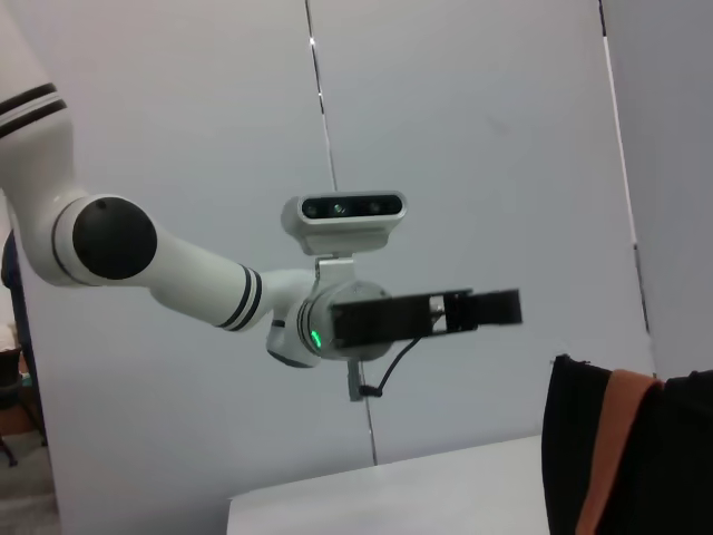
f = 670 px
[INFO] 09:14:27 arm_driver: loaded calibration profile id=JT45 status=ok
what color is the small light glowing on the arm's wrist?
green
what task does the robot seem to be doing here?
No clear task is visible; the arm is just held out in front of pale panels with nothing obvious in its gripper.
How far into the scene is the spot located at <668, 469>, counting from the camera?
About 27.6cm
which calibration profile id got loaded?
The loaded calibration profile id is JT45.
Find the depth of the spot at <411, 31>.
About 89.9cm
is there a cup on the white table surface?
no, none visible
